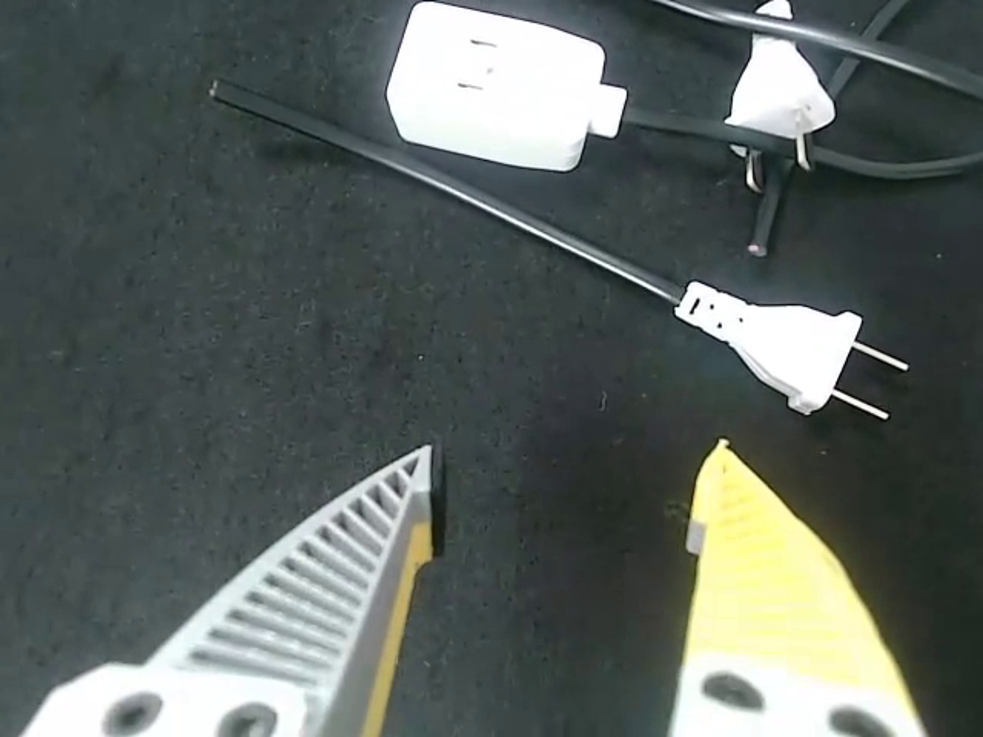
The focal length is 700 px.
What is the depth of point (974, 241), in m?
0.174
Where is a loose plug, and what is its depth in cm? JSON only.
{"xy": [776, 333], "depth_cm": 16.1}
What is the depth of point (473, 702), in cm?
16.2
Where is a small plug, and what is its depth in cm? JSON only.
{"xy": [782, 100], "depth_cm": 16.7}
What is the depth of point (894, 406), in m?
0.168
